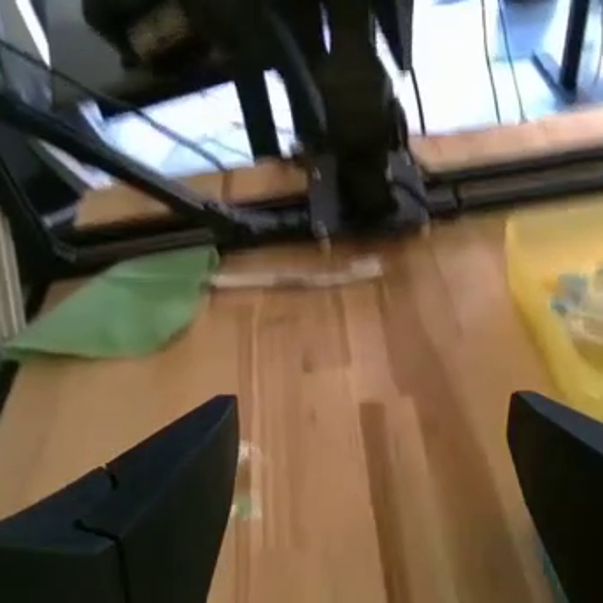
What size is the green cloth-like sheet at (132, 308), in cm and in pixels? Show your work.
Physical size: about 18.2 cm
Edges: (13, 338), (202, 291)
Apparent size = sqrt((202 - 13)^2 + (338 - 291)^2) = 195 px
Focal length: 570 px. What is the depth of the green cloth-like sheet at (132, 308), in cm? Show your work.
Distance from the camera = focal length * physical size / apparent size = 570 * 18.2 / 195 = 53.2 cm
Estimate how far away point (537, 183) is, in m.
0.62
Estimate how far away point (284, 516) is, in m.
0.40
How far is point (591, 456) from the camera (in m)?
0.08
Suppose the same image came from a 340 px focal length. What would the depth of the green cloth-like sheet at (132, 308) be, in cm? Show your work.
Distance from the camera = focal length * physical size / apparent size = 340 * 18.2 / 195 = 31.7 cm
